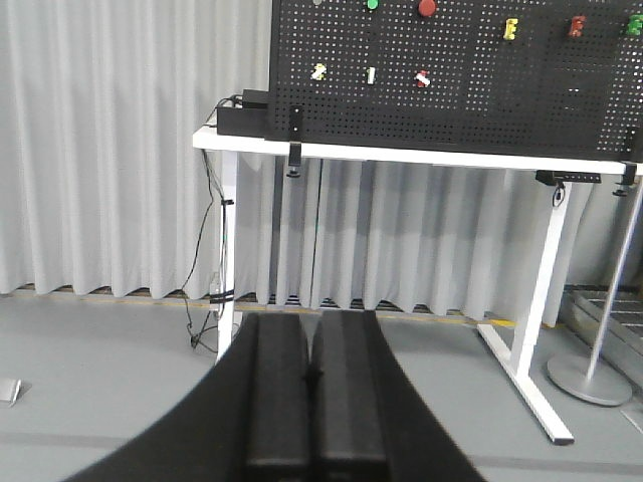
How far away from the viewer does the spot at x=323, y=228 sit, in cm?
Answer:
Roughly 203.2 cm.
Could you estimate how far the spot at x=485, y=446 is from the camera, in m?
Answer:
Roughly 1.465 m.
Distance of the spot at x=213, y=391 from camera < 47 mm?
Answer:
No.
